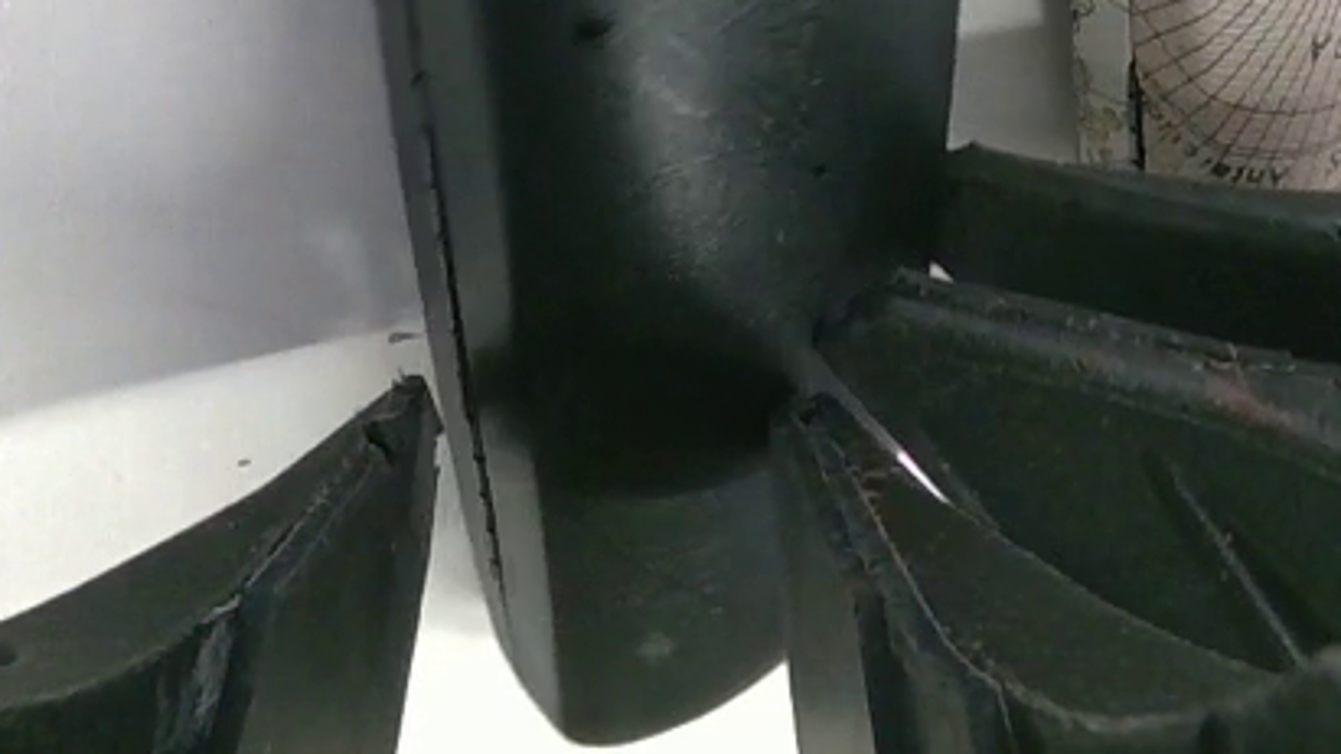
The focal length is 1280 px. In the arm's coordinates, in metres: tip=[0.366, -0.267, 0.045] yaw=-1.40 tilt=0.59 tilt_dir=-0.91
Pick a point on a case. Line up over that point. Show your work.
Case: at (657, 50)
Going straight down, the gripper lands at: (609, 418)
Gap right in the picture: about 0.006 m
Gap up in the picture: about 0.046 m
Picture right, in the arm's axes = (cos(yaw), sin(yaw)) = (cos(-1.40), sin(-1.40)) = (0.170, -0.985)
Picture up, in the arm's axes = (-sin(yaw), cos(yaw)) = (0.985, 0.170)
Move = gap right * picture right + gap up * picture up = 0.006 * (0.170, -0.985) + 0.046 * (0.985, 0.170) = (0.046, 0.002) m
Goal = tip + move = (0.366, -0.267) + (0.046, 0.002) = (0.412, -0.265) m
Distance to move = sqrt(0.046^2 + 0.002^2) = 0.046 m
Lined up before moving (within 0.02 m)? 0.046 >= 0.02, so no
